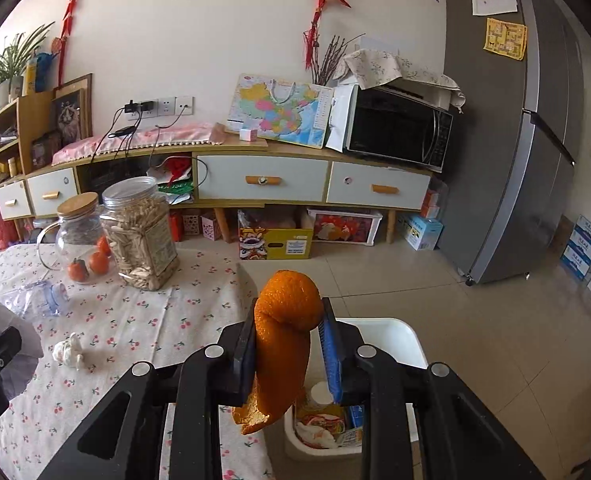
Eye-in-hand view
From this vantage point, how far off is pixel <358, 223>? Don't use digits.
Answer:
one hundred seven centimetres
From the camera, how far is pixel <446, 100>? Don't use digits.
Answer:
seventy-three centimetres
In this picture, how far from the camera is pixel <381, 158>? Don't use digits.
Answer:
ninety-one centimetres
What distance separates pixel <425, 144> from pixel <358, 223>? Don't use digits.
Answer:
forty-six centimetres
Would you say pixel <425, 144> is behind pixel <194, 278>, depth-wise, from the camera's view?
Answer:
yes
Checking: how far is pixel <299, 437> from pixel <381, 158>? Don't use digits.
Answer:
ninety-six centimetres
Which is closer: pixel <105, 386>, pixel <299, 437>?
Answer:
pixel <105, 386>
